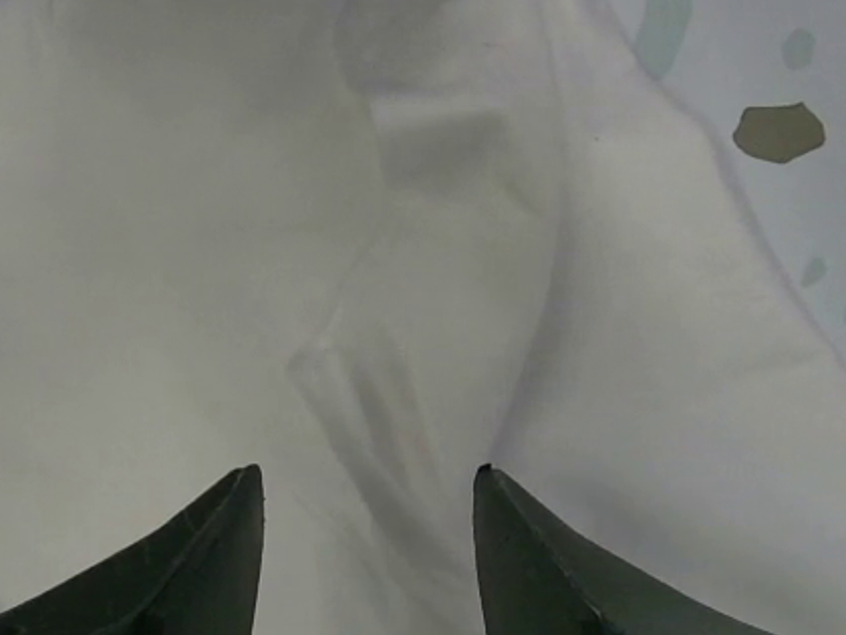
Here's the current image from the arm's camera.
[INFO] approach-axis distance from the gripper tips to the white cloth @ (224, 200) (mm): 102
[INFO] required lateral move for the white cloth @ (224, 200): left
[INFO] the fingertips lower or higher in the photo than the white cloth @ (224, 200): lower
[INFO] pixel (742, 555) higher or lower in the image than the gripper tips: lower
